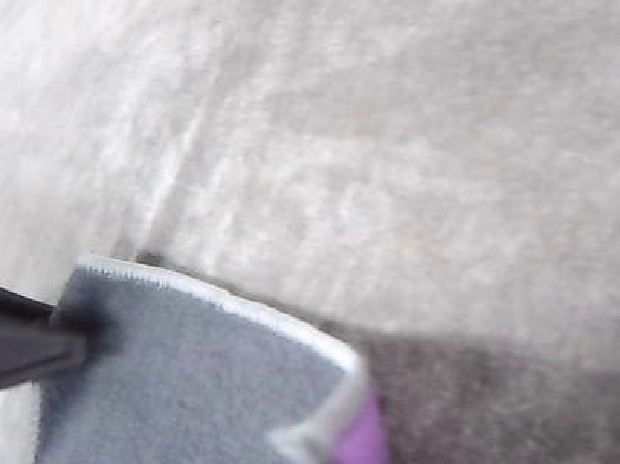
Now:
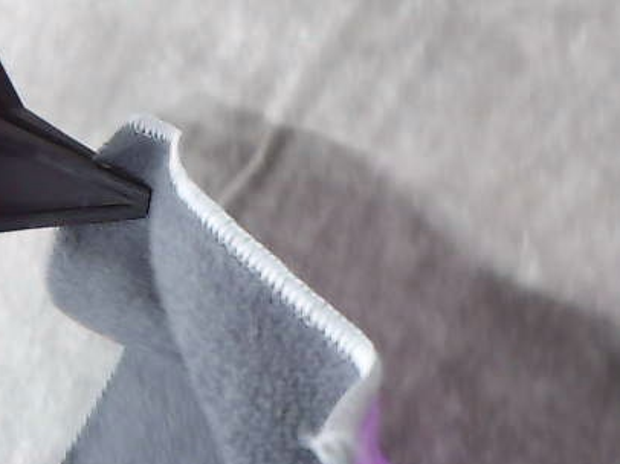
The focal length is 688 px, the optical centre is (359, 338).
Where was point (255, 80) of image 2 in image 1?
[113, 259]
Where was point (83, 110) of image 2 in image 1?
out of view
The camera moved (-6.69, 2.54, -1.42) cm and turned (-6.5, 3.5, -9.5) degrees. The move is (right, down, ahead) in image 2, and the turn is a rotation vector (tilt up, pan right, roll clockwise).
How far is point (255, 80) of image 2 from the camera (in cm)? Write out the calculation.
Match in image 1: (113, 259)
Lens distortion: small
With the camera's turn undone = (113, 259) rotated by (6.5, -3.5, 9.5) degrees = (82, 131)
Shift in x = 82 - 255 = -173 px
Pixels from centre = 82 - 359 = -277 px
Depth = (focal length · move right - pixels from centre · move ahead) / shift = (688 · (-6.69) - (-277) · (-1.42)) / (-173) = (-4602.72 - 393.34) / (-173) = -4996.06 / (-173) = 28.9 cm
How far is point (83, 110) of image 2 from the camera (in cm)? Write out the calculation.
Match in image 1: out of view, so can't triangulate
Depth ≈ 39.6 cm
